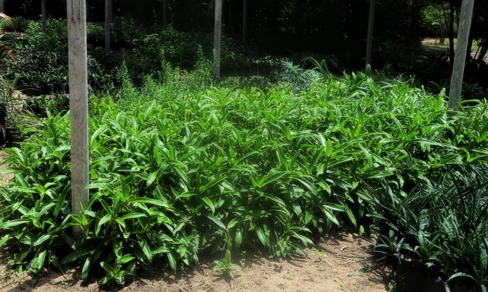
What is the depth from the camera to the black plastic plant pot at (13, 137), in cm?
510.5
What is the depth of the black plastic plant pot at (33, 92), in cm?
723.8
